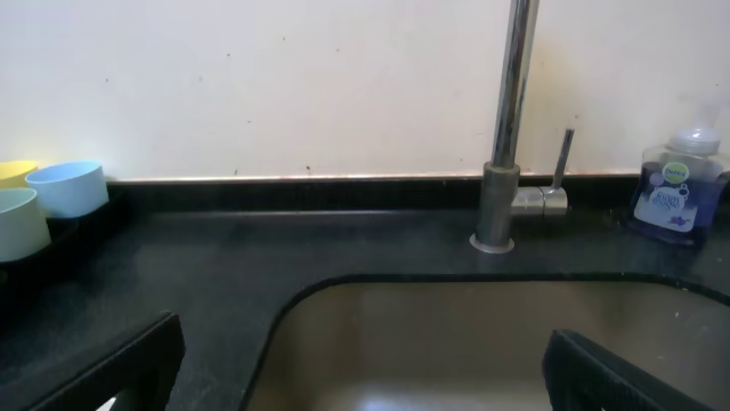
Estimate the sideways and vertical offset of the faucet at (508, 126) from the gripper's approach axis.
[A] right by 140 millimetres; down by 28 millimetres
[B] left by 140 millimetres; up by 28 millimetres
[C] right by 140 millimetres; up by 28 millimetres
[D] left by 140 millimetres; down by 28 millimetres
A
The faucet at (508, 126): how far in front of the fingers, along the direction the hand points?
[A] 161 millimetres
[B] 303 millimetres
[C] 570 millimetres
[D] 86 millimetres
B
